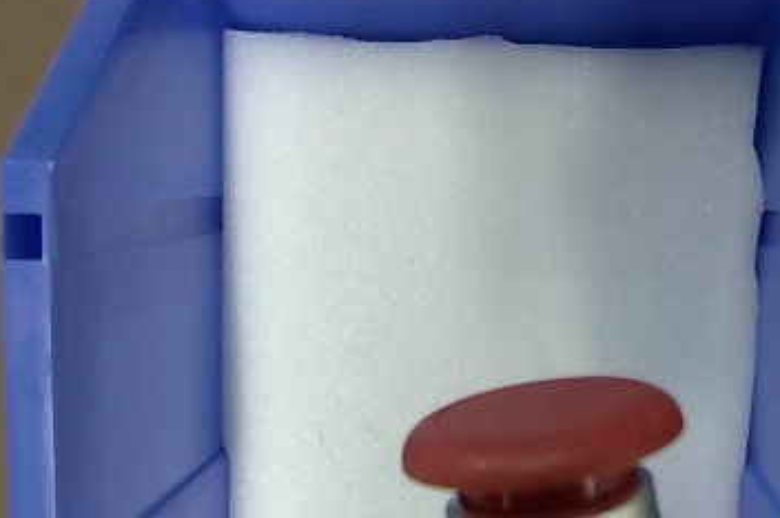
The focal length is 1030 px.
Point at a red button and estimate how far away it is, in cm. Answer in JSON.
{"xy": [532, 450], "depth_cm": 12.4}
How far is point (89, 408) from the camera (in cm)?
24.4
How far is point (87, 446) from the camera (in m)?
0.243
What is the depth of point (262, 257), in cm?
32.8
